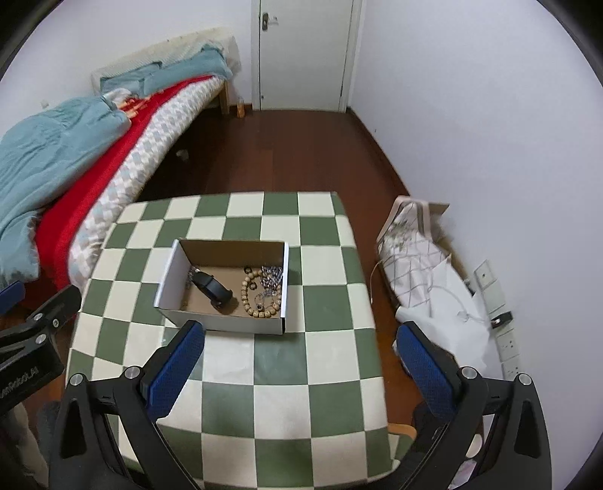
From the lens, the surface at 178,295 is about 33 centimeters away.
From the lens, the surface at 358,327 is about 35 centimeters away.
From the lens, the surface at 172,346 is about 8 centimeters away.
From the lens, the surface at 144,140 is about 67 centimeters away.
